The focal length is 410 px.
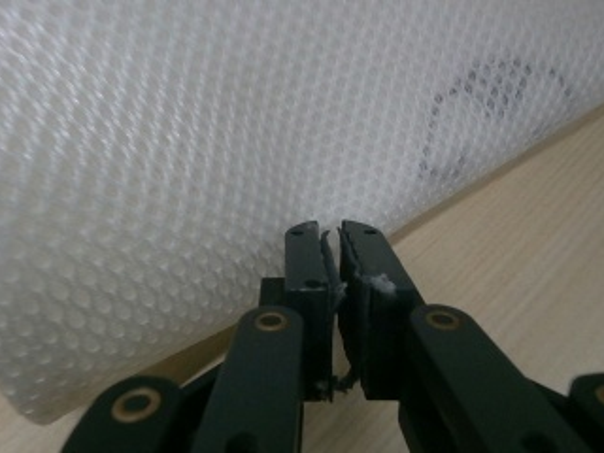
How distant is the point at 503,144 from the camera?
141 mm

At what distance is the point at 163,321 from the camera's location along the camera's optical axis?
9.6 centimetres

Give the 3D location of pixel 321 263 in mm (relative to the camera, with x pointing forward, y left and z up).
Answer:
(83, -4, -7)

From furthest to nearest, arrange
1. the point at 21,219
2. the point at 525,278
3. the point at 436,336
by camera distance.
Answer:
1. the point at 525,278
2. the point at 21,219
3. the point at 436,336

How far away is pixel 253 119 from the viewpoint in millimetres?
97

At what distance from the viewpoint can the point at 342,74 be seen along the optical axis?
11.9cm

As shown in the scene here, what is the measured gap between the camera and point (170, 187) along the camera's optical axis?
106mm

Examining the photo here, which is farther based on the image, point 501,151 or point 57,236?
point 501,151

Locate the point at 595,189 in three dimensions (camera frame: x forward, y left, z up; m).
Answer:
(0.143, -0.103, 0.013)

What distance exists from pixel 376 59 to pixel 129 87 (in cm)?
6.6

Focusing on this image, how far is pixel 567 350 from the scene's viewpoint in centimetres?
12.1

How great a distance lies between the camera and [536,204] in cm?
14.0

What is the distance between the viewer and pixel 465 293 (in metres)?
0.13

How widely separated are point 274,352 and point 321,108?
72 mm

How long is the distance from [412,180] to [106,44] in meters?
0.09

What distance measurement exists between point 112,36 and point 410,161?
8.9 cm

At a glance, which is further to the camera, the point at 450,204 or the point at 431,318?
the point at 450,204

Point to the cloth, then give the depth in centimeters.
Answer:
(182, 142), 10.6 centimeters
